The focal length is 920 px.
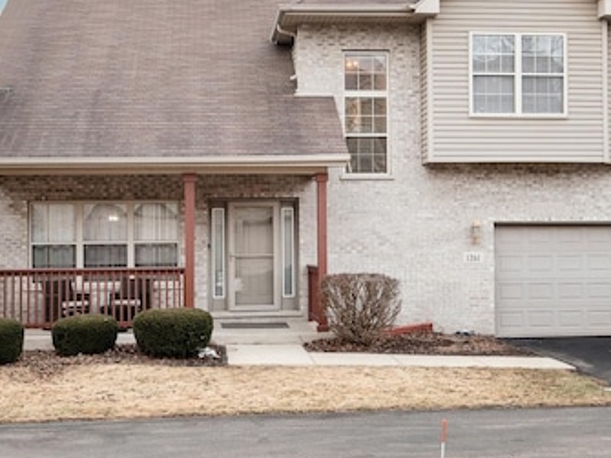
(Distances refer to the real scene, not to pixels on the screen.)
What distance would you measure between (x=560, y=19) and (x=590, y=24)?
0.55 metres

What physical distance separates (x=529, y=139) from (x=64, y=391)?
9529mm

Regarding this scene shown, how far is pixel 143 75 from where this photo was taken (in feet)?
57.9

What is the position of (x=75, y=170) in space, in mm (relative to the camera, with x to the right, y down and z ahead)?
(-3877, -987, 15559)

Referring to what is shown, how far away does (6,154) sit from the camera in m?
15.0

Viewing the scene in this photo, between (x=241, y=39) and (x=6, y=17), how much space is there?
5.10 m

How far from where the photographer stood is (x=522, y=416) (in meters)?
9.88

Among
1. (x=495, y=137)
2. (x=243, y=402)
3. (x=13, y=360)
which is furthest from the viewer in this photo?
(x=495, y=137)

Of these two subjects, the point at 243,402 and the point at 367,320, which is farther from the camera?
the point at 367,320

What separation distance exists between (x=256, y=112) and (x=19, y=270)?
4.90 m

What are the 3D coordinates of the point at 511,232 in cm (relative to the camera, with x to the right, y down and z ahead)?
(389, 7, 1741)

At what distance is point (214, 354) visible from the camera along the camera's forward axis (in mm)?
13410

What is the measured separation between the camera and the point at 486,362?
1370 centimetres

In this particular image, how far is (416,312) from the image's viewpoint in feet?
55.9

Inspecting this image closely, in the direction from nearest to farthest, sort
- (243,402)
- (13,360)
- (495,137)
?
(243,402), (13,360), (495,137)

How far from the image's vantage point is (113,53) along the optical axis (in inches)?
724

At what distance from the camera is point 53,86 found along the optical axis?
1716cm

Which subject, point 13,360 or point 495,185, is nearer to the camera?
point 13,360

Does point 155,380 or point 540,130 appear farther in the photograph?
point 540,130

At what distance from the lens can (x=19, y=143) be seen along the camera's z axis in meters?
15.3

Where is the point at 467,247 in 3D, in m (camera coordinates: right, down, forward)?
(3.01, 0.34, 17.10)

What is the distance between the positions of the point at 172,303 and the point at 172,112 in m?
3.39

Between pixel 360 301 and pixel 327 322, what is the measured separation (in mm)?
909
